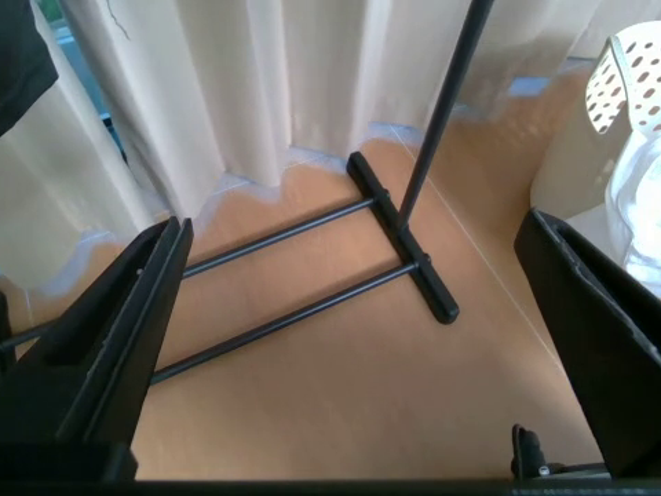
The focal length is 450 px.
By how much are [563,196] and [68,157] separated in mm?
828

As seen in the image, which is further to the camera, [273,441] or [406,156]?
[406,156]

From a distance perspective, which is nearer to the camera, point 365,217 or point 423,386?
point 423,386

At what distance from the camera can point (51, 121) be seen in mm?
586

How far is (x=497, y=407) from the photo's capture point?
2.542ft

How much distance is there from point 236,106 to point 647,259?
25.41 inches

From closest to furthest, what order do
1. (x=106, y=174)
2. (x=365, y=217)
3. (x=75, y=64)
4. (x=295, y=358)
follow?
(x=75, y=64) → (x=106, y=174) → (x=295, y=358) → (x=365, y=217)

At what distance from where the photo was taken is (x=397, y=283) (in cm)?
88.0

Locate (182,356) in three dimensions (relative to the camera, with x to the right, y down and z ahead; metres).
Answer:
(-0.263, 0.193, 0.799)

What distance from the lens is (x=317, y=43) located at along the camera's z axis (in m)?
0.740

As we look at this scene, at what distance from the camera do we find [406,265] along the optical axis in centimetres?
87.1

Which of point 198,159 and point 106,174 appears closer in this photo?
point 106,174

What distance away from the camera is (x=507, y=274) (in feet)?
2.945

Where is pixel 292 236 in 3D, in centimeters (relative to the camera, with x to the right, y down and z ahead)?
(-7.6, -2.5, 92.4)

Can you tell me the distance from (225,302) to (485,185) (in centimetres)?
61.2

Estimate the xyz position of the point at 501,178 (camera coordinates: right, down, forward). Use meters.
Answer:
(0.383, -0.156, 1.014)

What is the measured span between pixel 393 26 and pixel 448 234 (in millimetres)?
413

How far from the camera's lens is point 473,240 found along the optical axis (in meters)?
0.934

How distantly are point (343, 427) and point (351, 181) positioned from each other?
1.682ft

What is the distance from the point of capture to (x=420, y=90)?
93.5 centimetres

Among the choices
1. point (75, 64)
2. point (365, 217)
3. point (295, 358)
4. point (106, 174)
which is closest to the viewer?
point (75, 64)

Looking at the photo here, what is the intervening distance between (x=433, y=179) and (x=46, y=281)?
815 millimetres

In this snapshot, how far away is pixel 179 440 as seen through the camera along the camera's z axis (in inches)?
28.86
